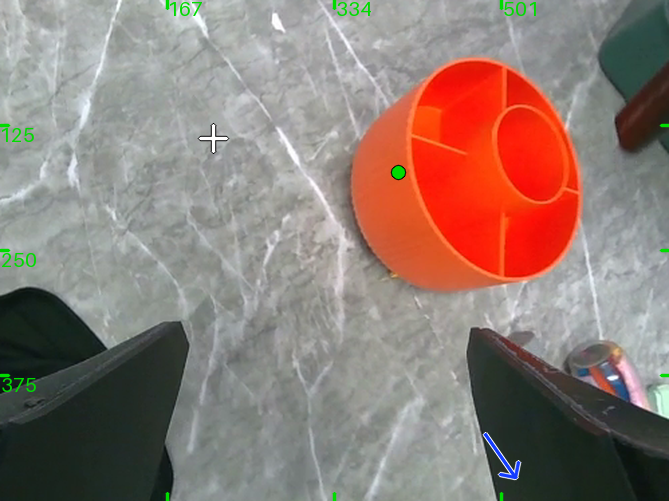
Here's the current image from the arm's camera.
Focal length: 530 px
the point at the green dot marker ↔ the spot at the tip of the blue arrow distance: 22.8 cm.
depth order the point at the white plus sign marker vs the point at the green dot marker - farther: The point at the white plus sign marker.
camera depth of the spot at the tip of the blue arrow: 10.6 cm.
